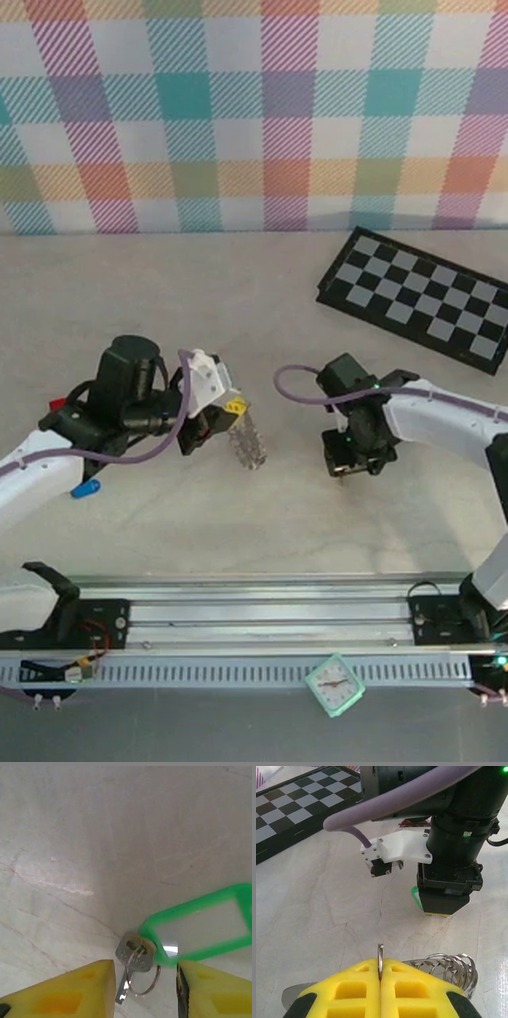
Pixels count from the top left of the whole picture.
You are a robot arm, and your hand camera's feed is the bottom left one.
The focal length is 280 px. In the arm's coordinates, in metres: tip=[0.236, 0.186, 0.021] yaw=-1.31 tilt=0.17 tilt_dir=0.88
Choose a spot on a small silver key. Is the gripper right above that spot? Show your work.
Small silver key: pixel (132, 956)
Going straight down, the gripper lands at: (147, 962)
Gap right in the image ≈ -0.006 m
Gap up in the image ≈ 0.002 m
Image right, in the arm's axes = (cos(yaw), sin(yaw)) = (cos(-1.31), sin(-1.31)) = (0.258, -0.966)
Image up, in the arm's axes = (-sin(yaw), cos(yaw)) = (0.966, 0.258)
Move = gap right × image right + gap up × image up = -0.006 × (0.258, -0.966) + 0.002 × (0.966, 0.258) = (0.000, 0.006) m
New position = tip + move = (0.236, 0.186) + (0.000, 0.006) = (0.236, 0.192) m
Length of the move = √(0.000² + 0.006²) = 0.006 m
Lined up (within 0.02 m)? 0.006 < 0.02, so yes
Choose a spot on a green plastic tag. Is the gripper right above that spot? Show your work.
Green plastic tag: pixel (215, 922)
Going straight down, the gripper lands at: (147, 962)
Gap right in the image ≈ 0.023 m
Gap up in the image ≈ 0.015 m
Image right, in the arm's axes = (cos(yaw), sin(yaw)) = (cos(-1.31), sin(-1.31)) = (0.258, -0.966)
Image up, in the arm's axes = (-sin(yaw), cos(yaw)) = (0.966, 0.258)
Move = gap right × image right + gap up × image up = 0.023 × (0.258, -0.966) + 0.015 × (0.966, 0.258) = (0.020, -0.018) m
New position = tip + move = (0.236, 0.186) + (0.020, -0.018) = (0.256, 0.168) m
Length of the move = √(0.020² + (-0.018)²) = 0.027 m
Lined up (within 0.02 m)? 0.027 ≥ 0.02, so no
